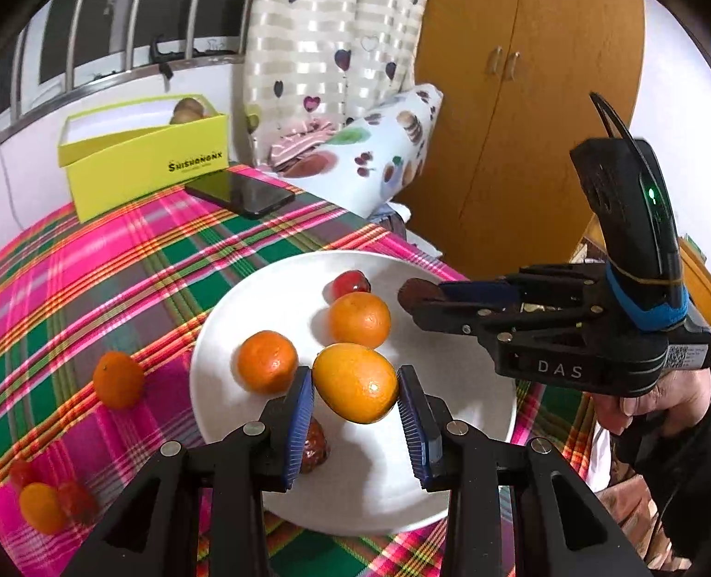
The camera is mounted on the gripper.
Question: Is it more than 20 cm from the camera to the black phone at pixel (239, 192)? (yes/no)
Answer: Yes

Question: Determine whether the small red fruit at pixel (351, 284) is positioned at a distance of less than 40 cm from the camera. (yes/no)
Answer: Yes

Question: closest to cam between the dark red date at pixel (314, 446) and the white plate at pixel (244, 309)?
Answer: dark red date

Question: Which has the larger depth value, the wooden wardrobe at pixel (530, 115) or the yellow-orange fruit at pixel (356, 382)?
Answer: wooden wardrobe

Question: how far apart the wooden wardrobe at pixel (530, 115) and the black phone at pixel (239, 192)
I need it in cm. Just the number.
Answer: 79.2

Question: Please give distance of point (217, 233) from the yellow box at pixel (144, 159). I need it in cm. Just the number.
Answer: 20.7

